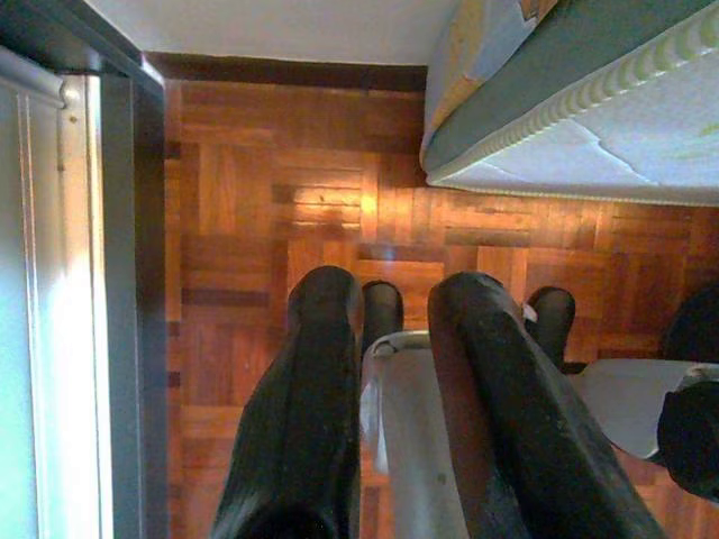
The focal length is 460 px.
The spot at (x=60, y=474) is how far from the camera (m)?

0.565 metres

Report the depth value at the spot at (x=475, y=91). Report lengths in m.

0.341 metres

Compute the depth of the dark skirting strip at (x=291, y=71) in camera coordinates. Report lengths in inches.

23.7 inches

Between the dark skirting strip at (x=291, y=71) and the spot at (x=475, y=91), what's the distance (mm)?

341 millimetres

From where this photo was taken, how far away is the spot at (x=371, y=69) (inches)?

23.2 inches

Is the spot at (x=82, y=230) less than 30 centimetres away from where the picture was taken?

nope

